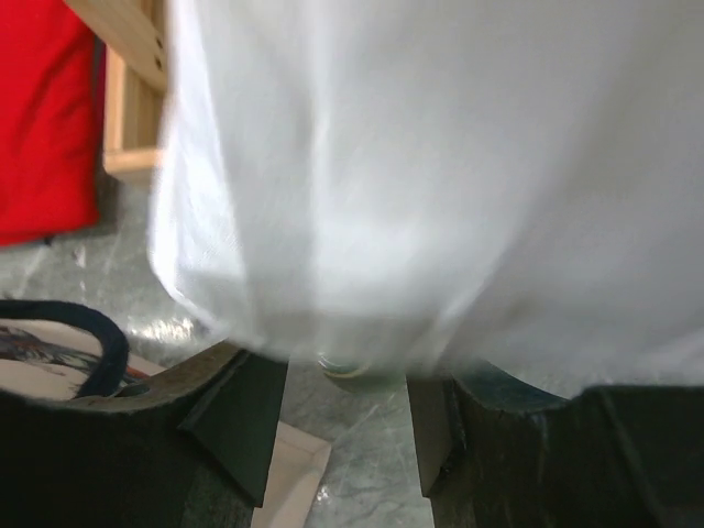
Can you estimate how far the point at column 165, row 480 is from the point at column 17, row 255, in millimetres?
About 453 mm.
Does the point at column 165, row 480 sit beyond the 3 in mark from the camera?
no
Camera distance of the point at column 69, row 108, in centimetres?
About 37.3 cm from the camera.
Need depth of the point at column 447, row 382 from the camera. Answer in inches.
I'd say 3.3 in.
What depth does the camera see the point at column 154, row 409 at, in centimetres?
Depth: 6.0 cm.
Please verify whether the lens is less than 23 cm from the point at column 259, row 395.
yes
